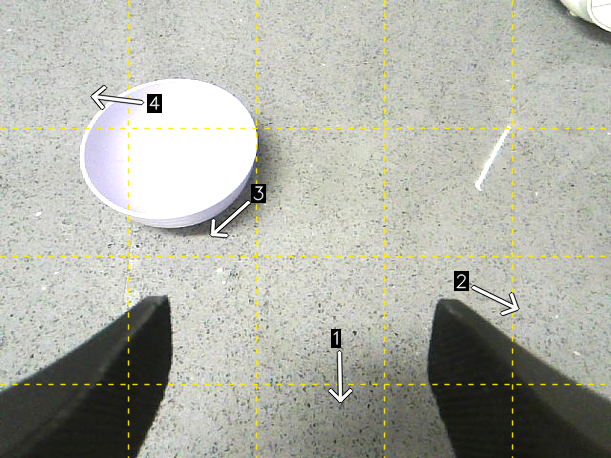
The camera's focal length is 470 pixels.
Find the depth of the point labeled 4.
46.6 centimetres
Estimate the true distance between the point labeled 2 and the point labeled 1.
15.4 centimetres
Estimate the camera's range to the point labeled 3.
39.4 centimetres
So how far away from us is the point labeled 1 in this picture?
33.3 centimetres
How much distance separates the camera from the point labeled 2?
36.7 centimetres
